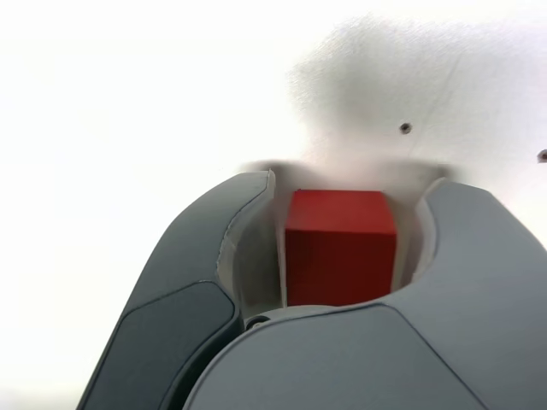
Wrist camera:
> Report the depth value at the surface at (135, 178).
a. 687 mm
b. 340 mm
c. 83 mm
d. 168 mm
d. 168 mm
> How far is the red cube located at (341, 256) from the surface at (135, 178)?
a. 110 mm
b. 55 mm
a. 110 mm
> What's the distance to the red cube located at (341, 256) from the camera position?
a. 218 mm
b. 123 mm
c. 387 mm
b. 123 mm
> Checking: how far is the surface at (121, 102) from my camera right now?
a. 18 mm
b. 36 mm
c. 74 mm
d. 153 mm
d. 153 mm
